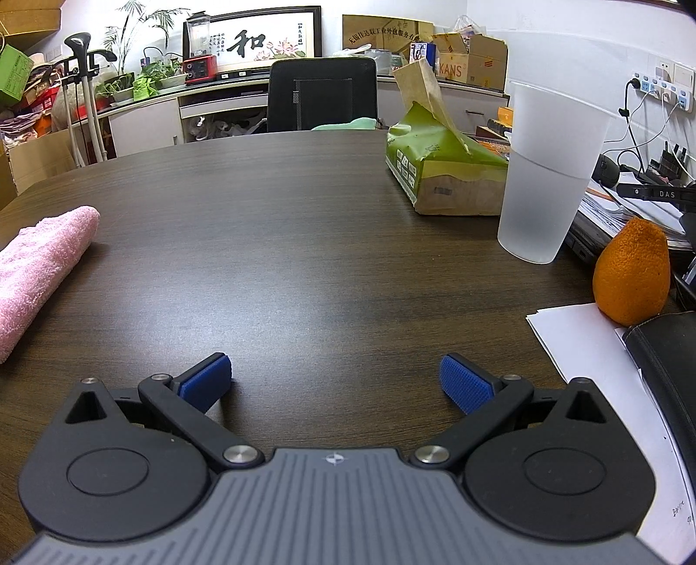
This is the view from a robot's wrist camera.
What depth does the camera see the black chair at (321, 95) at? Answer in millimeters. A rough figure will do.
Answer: Approx. 1133 millimetres.
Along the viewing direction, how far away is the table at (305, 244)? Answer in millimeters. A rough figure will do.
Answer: Approx. 238 millimetres.
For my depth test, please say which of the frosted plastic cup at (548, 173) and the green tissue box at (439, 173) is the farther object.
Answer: The green tissue box.
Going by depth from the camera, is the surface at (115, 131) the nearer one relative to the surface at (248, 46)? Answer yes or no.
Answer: Yes.
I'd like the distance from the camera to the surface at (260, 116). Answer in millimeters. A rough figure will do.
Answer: Approx. 1510 millimetres.
